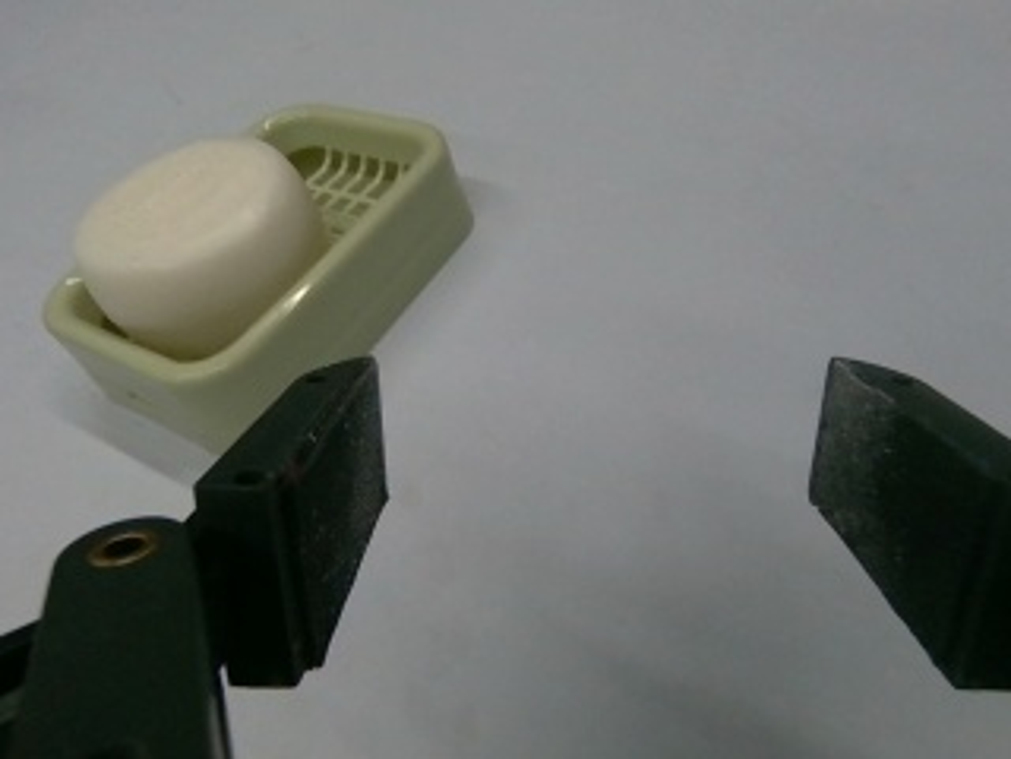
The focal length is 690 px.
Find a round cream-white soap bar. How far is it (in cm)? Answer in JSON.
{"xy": [200, 235], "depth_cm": 18.1}
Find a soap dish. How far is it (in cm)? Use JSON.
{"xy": [374, 166], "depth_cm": 25.0}
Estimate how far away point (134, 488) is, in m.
0.196
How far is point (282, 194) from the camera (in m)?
0.190
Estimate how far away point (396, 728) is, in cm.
14.5
